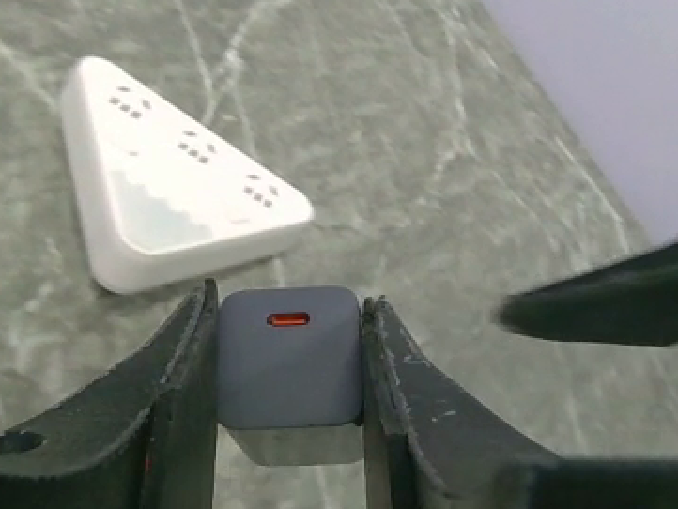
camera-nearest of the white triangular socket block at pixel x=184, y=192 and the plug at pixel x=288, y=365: the plug
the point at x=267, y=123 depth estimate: 48.4 cm
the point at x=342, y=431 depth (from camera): 8.2 cm
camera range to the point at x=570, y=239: 62.6 cm
